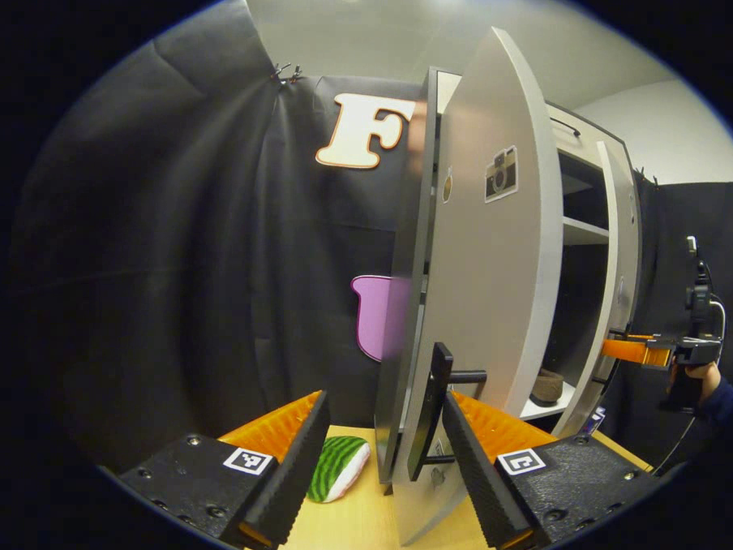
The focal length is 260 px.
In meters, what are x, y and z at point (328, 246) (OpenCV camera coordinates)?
(-0.096, -0.083, 0.651)

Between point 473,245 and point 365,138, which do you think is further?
point 365,138

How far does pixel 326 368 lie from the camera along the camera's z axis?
693 millimetres

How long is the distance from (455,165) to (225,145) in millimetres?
477

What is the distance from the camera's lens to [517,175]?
12.2cm

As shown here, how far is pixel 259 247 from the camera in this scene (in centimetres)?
60.2

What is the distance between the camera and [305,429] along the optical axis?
3.64 inches

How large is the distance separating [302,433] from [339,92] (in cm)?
87.9

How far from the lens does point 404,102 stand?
0.61m

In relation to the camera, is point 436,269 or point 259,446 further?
point 436,269

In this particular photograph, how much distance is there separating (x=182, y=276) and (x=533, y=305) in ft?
1.60

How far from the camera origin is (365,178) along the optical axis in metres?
0.62

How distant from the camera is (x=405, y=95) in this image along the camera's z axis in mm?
607

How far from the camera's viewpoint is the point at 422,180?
33.8 centimetres

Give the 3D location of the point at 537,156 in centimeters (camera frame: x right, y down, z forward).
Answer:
(8.6, -7.1, 9.8)

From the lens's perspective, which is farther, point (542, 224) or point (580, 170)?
point (580, 170)

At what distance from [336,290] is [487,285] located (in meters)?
0.53

